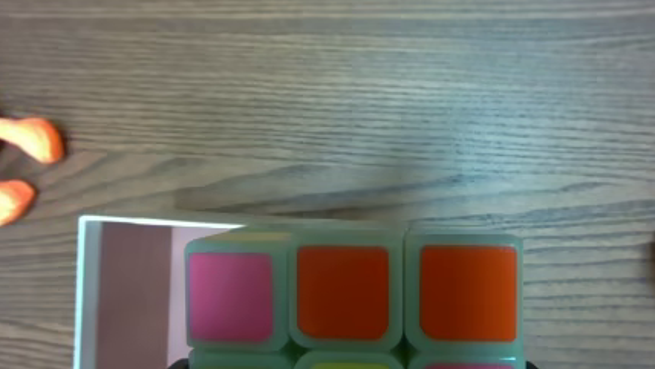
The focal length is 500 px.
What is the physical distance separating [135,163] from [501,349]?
0.31 m

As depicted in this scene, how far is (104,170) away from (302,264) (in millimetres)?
301

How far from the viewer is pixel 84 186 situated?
344 mm

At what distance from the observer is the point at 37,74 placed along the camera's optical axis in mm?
353

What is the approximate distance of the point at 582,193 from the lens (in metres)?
0.29

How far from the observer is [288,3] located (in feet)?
1.06

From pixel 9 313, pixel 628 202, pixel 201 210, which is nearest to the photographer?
pixel 628 202

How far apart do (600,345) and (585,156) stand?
112 millimetres

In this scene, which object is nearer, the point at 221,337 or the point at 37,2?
the point at 221,337

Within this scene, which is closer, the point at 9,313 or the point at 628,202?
the point at 628,202

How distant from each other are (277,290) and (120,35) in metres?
0.32

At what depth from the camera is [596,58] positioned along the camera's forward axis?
0.29 meters

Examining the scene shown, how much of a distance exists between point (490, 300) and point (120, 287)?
238mm

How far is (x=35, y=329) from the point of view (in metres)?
0.35

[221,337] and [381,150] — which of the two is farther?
[381,150]

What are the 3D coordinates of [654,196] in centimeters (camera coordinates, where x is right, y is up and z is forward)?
(19.1, -0.7, 28.1)

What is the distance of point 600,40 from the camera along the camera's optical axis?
0.29 m

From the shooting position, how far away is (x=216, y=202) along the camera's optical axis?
1.074ft

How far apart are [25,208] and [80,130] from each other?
67mm

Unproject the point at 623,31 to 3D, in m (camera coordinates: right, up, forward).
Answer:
(0.175, 0.090, 0.288)

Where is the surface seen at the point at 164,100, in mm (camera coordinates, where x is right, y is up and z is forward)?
(-108, 55, 336)

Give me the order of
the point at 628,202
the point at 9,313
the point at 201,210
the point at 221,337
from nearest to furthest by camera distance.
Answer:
the point at 221,337, the point at 628,202, the point at 201,210, the point at 9,313

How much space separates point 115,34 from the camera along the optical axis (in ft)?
1.13
